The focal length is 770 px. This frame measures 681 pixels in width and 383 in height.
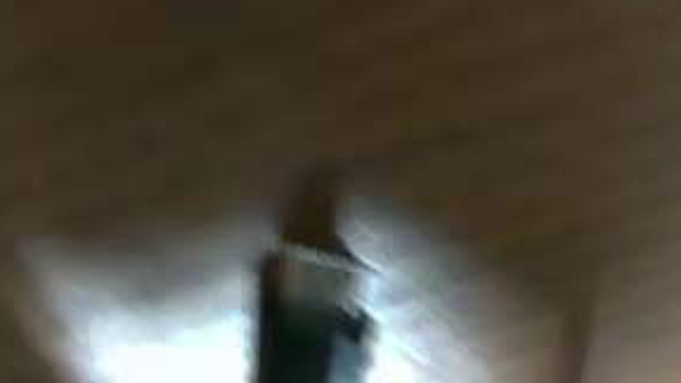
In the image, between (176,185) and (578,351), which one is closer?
(176,185)

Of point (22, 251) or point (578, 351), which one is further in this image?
point (578, 351)

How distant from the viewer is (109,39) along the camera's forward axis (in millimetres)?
70

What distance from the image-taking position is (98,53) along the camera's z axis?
7.0cm

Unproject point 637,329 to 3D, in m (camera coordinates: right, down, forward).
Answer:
(0.038, 0.018, 0.099)

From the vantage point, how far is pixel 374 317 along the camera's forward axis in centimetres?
9.0

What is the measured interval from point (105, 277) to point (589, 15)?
0.057 meters

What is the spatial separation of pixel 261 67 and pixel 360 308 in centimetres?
3.1

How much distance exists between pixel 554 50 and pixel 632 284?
0.033 m

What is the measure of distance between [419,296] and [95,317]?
37 mm

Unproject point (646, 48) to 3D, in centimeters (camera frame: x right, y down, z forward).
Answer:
(3.1, -1.5, 8.1)

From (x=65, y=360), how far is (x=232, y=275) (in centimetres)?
2.2

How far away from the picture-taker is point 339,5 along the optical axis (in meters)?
0.073

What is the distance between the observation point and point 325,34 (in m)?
0.074

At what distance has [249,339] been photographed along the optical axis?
0.088 m

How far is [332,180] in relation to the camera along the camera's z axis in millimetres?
81

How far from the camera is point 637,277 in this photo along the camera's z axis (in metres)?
0.095

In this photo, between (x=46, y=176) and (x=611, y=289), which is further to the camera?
(x=611, y=289)

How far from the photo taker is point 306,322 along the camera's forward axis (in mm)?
88

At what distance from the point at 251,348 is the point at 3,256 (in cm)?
2.9

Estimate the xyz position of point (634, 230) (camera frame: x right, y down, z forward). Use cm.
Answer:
(3.5, 0.5, 9.1)
